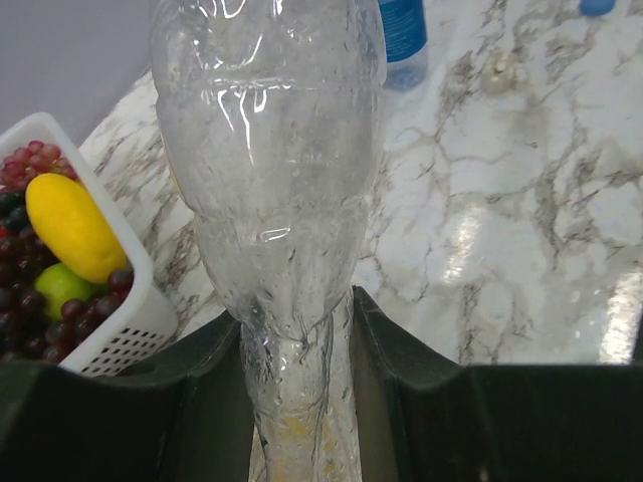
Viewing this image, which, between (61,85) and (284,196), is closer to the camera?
(284,196)

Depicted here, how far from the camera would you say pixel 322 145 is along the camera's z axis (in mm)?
80

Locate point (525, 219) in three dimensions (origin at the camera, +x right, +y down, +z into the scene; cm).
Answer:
(17.2, -2.3, 33.3)

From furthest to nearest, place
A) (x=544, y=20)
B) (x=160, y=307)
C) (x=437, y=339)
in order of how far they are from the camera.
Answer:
(x=544, y=20), (x=160, y=307), (x=437, y=339)

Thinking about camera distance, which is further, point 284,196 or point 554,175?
point 554,175

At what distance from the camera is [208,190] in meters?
0.079

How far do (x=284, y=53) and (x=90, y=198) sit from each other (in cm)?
35.5

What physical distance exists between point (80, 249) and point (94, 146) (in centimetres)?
31.3

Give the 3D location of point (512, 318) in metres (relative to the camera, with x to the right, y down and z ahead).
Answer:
(0.145, 0.056, 0.300)

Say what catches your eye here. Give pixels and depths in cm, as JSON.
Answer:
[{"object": "bottle", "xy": [272, 181], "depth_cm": 7.9}]

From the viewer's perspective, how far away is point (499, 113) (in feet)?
1.287

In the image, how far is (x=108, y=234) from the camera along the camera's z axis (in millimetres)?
352

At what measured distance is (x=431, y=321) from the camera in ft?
1.039

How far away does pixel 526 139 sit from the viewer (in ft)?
1.215

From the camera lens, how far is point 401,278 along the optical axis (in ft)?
1.120

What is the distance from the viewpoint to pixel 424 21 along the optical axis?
391 millimetres

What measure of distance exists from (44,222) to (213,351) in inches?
13.44

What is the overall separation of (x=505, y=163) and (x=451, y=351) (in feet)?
0.607
